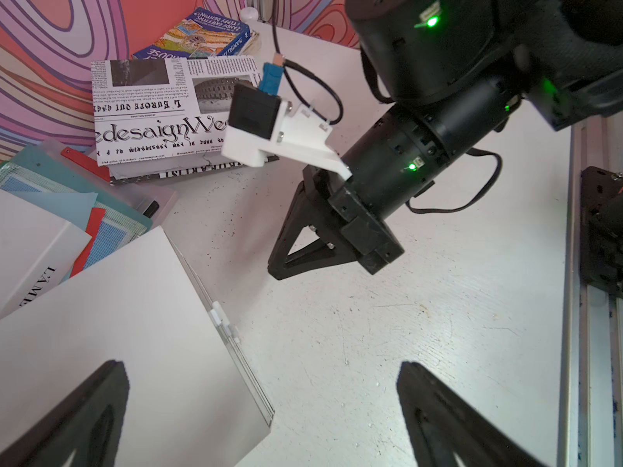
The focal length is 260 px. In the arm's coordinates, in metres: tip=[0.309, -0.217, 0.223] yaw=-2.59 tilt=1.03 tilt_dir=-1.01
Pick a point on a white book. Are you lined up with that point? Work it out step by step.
White book: pixel (2, 250)
Spot straight below the gripper: (281, 393)
Offset right in the picture ~ -0.288 m
Offset up in the picture ~ 0.121 m
Picture right, in the arm's axes = (cos(yaw), sin(yaw)) = (cos(-2.59), sin(-2.59)) = (-0.852, -0.524)
Picture up, in the arm's axes = (-sin(yaw), cos(yaw)) = (0.524, -0.852)
Move = offset right * picture right + offset up * picture up = -0.288 * (-0.852, -0.524) + 0.121 * (0.524, -0.852) = (0.309, 0.048) m
New position = tip + move = (0.309, -0.217) + (0.309, 0.048) = (0.618, -0.169) m
Distance to move = sqrt(0.309**2 + 0.048**2) = 0.313 m
Lined up (within 0.02 m)? 0.313 >= 0.02, so no
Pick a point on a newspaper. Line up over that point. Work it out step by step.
Newspaper: pixel (162, 101)
Spot straight below the gripper: (281, 393)
Offset right in the picture ~ -0.167 m
Offset up in the picture ~ 0.349 m
Picture right, in the arm's axes = (cos(yaw), sin(yaw)) = (cos(-2.59), sin(-2.59)) = (-0.852, -0.524)
Picture up, in the arm's axes = (-sin(yaw), cos(yaw)) = (0.524, -0.852)
Move = offset right * picture right + offset up * picture up = -0.167 * (-0.852, -0.524) + 0.349 * (0.524, -0.852) = (0.325, -0.210) m
New position = tip + move = (0.309, -0.217) + (0.325, -0.210) = (0.634, -0.427) m
Distance to move = sqrt(0.325**2 + (-0.210)**2) = 0.387 m
Lined up before the move (within 0.02 m)? 0.387 >= 0.02, so no
